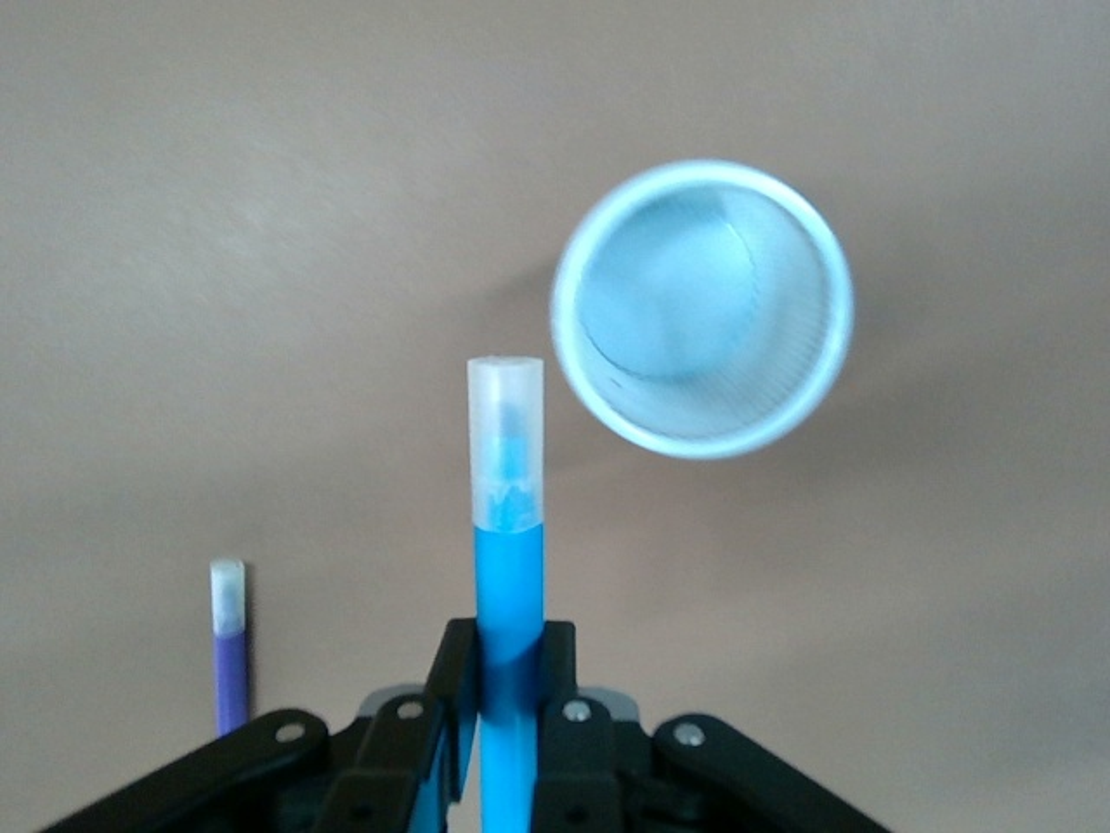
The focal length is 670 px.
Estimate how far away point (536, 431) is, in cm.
14.2
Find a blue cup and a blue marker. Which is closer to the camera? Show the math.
Blue cup: pixel (703, 290), depth ≈ 29.6 cm
Blue marker: pixel (507, 386), depth ≈ 13.6 cm
Compare the depths: 13.6 < 29.6
Closer: blue marker
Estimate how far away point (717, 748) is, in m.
0.11
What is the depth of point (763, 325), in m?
0.28
